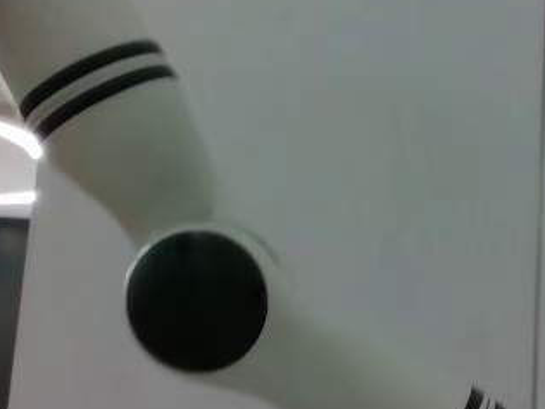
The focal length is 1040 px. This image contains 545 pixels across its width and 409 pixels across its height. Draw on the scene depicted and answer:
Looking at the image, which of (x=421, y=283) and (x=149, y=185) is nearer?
(x=149, y=185)

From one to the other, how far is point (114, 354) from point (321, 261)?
0.148m

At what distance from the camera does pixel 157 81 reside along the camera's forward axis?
44.5 centimetres

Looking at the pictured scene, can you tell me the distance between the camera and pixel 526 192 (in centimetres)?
70.0

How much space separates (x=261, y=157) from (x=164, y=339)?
1.040 ft

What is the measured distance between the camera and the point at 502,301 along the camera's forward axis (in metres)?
0.692

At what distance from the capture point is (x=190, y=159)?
0.449 metres

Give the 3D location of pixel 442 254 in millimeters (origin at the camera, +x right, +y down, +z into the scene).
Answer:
(115, 34, 699)

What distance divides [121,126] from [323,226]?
0.292 m

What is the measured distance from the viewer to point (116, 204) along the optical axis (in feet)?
1.468

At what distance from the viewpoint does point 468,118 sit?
2.327 ft

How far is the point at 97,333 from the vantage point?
699 mm

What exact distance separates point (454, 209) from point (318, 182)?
9.5 centimetres

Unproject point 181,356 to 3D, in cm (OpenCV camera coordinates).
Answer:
(-3.5, 5.9, 41.4)

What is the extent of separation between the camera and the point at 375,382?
0.449 m

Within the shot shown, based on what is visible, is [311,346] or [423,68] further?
[423,68]

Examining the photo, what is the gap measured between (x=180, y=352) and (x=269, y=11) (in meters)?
0.372

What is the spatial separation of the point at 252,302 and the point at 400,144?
319 millimetres

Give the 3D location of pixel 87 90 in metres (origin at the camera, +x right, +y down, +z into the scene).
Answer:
(-0.076, -0.047, 0.435)

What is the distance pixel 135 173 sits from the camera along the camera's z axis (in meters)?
0.440
